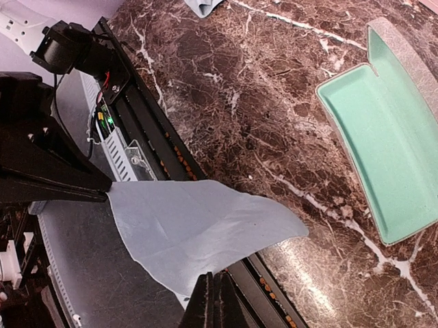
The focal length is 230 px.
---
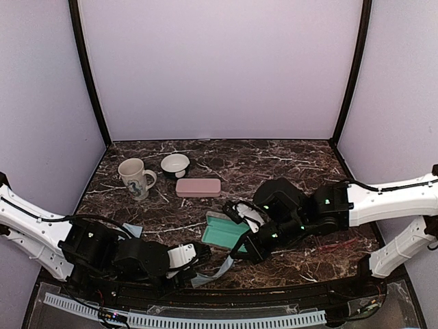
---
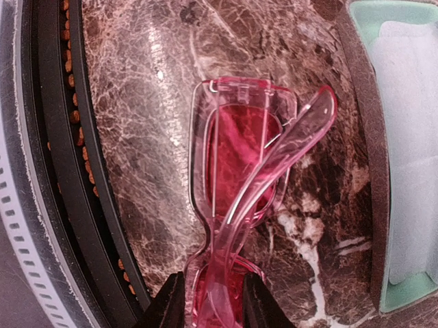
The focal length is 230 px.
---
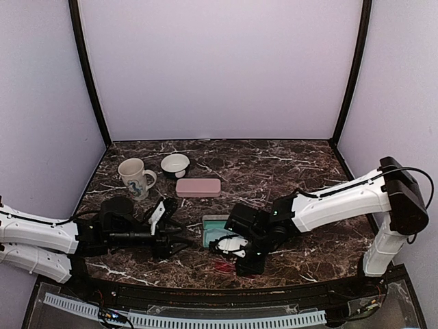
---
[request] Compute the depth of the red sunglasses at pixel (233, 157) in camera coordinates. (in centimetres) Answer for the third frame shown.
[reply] 10.3 cm or so.
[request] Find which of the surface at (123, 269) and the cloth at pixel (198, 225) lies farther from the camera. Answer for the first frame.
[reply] I think the surface at (123, 269).
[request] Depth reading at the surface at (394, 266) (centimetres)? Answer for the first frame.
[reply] Approximately 15.7 cm.
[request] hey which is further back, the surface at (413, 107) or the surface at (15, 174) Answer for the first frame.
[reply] The surface at (413, 107) is the farther one.
